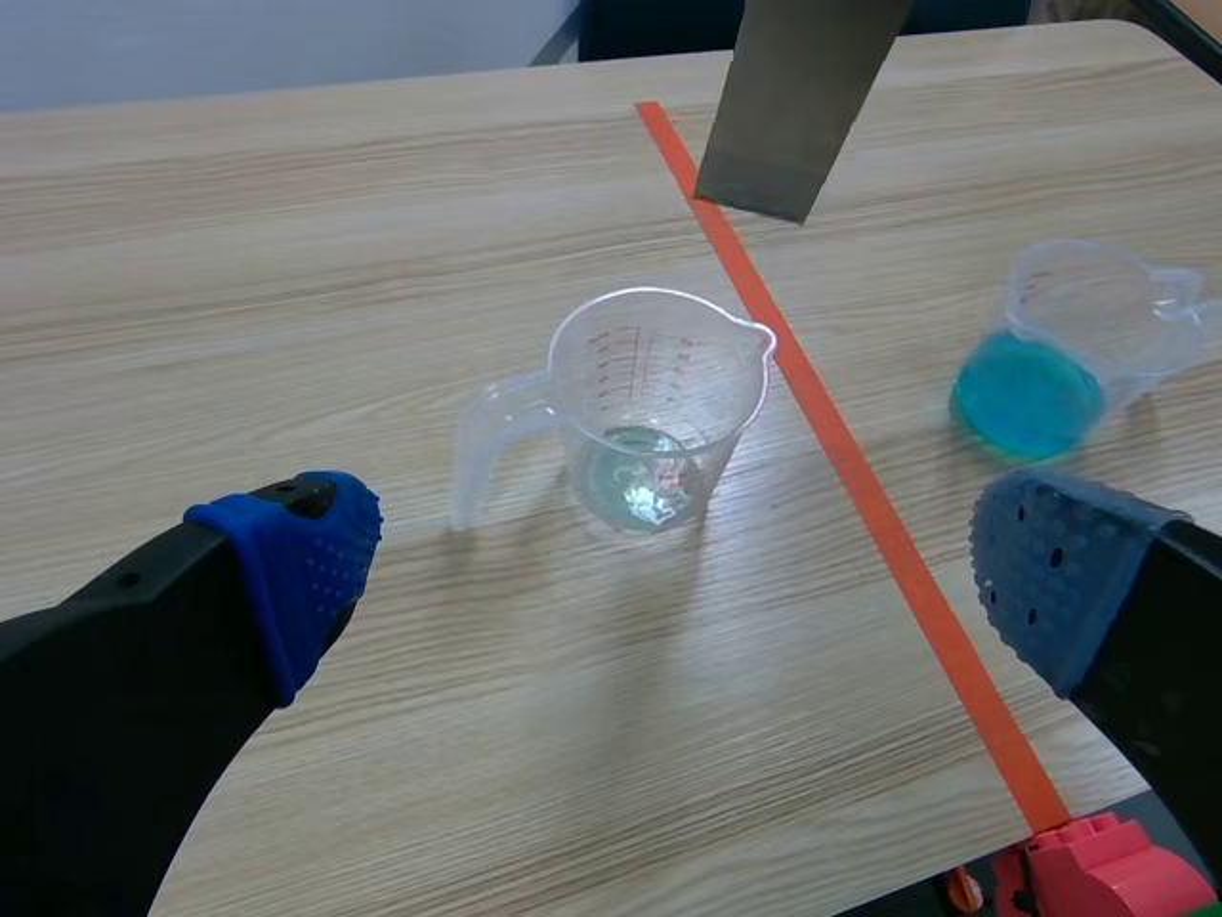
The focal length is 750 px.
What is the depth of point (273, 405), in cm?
39.7
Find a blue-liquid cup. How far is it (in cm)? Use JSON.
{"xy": [1096, 325], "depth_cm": 41.8}
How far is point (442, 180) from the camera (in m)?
0.505
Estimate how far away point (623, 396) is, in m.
0.392
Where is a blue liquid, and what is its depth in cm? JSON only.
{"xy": [1028, 400], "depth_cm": 38.7}
